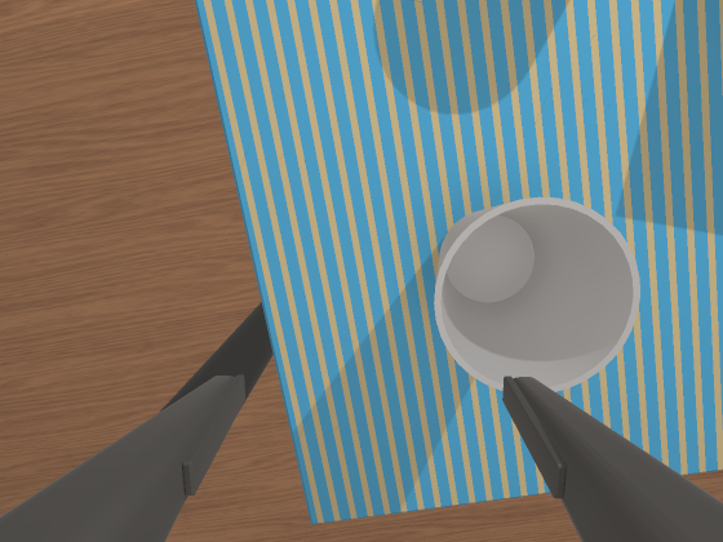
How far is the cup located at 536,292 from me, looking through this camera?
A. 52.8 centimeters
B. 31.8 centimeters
B
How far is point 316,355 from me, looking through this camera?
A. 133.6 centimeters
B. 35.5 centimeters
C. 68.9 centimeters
B
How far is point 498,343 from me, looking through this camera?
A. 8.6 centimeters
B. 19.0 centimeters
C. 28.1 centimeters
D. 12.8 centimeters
C
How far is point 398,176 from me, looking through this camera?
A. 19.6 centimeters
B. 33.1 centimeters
B
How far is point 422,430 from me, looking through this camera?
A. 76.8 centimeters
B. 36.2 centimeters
B
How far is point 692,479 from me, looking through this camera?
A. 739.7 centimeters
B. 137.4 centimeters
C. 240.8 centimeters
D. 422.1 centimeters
B
